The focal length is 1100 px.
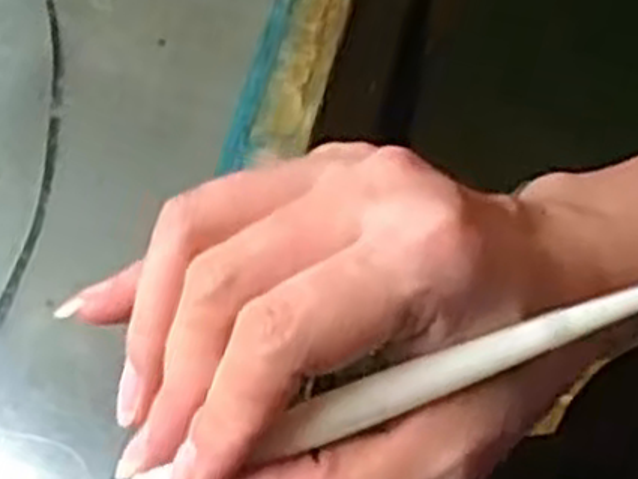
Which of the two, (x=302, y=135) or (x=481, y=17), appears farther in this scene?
(x=481, y=17)

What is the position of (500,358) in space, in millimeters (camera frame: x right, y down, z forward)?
(39, 26, 240)

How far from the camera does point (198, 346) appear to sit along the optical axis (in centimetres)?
24.0

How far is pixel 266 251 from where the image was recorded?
0.786 feet

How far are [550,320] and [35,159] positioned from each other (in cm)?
33.2

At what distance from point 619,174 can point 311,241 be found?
4.55 inches

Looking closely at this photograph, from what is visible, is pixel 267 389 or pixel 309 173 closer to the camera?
pixel 267 389

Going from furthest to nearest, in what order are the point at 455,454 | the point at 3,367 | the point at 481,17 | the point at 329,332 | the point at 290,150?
the point at 481,17 > the point at 3,367 > the point at 290,150 > the point at 455,454 > the point at 329,332

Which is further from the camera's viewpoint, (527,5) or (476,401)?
(527,5)

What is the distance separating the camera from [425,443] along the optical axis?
0.25 metres

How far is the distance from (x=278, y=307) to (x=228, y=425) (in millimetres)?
27

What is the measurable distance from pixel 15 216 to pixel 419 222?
11.94 inches

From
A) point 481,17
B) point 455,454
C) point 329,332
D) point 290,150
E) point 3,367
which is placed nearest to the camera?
point 329,332

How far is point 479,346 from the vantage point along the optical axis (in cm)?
24.0

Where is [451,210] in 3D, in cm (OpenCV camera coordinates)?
(2.8, -0.6, 23.2)

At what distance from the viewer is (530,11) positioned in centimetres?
169.7

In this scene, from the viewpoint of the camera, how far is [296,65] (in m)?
0.32

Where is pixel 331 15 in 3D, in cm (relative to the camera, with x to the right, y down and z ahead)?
(0.4, -6.7, 33.1)

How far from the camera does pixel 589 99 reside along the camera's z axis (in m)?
1.81

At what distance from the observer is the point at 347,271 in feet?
0.74

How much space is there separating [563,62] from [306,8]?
1.52 meters

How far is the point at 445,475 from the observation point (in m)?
0.25

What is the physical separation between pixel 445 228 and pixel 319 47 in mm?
115
